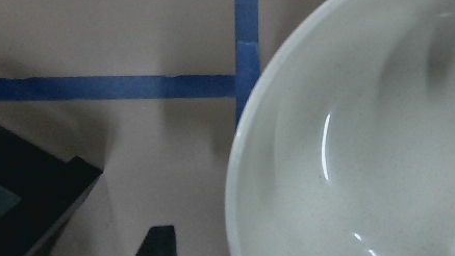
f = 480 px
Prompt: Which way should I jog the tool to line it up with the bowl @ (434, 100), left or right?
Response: right

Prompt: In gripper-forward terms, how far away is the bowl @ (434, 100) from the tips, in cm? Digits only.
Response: 4.4

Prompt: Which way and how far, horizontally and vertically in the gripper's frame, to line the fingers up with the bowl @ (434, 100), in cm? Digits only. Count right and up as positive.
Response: 5.3, 3.7

